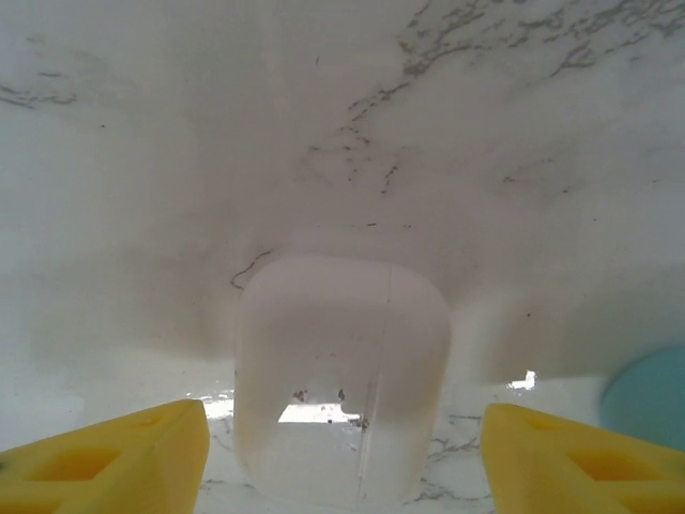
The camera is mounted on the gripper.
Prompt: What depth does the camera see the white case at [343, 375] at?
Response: 8.7 centimeters

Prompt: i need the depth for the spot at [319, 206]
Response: 9.0 centimeters

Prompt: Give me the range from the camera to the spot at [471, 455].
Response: 10.8 centimeters

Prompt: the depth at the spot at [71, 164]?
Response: 9.1 centimeters

